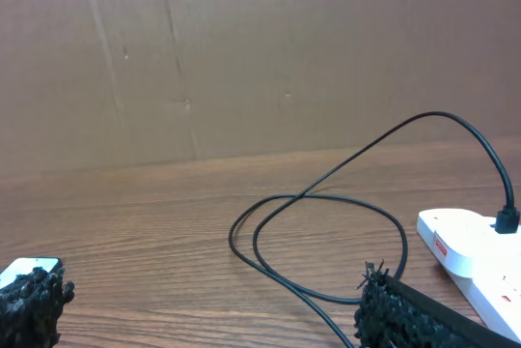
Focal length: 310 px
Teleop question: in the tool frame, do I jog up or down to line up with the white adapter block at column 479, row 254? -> down
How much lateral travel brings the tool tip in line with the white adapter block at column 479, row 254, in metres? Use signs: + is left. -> -0.219
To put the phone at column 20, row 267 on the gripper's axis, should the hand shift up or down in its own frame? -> down
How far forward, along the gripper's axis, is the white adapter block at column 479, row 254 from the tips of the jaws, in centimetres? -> 13.5
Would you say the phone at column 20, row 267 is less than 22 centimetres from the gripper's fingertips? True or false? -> false
